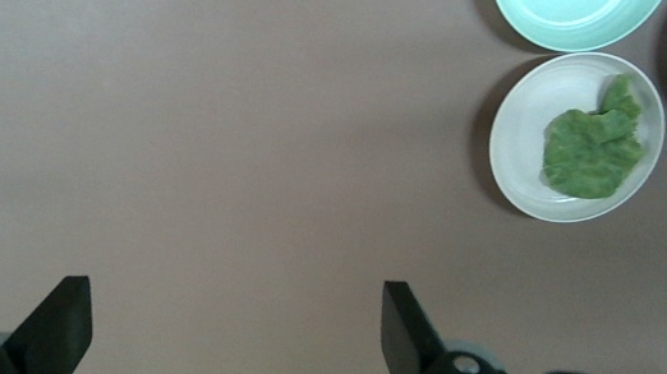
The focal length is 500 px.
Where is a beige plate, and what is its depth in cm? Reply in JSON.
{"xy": [518, 170], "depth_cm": 57.7}
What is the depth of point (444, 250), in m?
0.604
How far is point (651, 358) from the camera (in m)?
0.641
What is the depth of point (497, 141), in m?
0.566
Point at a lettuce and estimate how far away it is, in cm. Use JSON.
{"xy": [590, 151], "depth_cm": 56.7}
